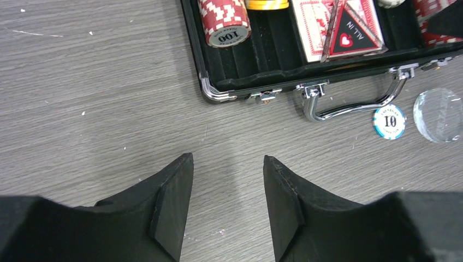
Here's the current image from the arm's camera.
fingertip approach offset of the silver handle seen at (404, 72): 11.1 cm
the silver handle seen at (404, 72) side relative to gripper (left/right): right
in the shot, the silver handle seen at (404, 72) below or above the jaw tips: above
